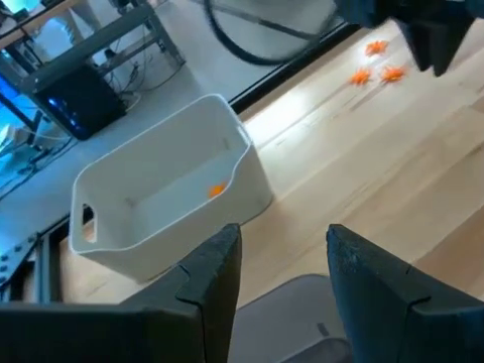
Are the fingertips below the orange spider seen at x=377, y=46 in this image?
Yes
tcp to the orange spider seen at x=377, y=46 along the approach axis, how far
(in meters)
Roughly 0.399 m
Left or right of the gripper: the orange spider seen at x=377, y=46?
Right
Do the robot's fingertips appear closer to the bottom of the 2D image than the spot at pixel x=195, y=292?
No
